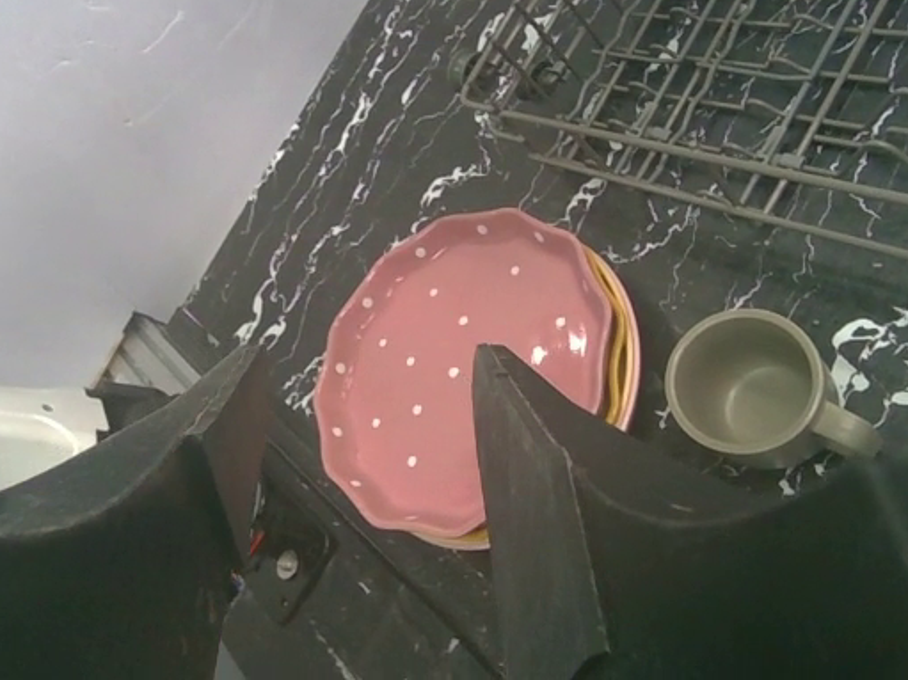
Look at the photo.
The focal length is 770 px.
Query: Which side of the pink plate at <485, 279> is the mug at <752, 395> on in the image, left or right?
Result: right
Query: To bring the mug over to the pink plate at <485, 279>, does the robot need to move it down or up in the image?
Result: up
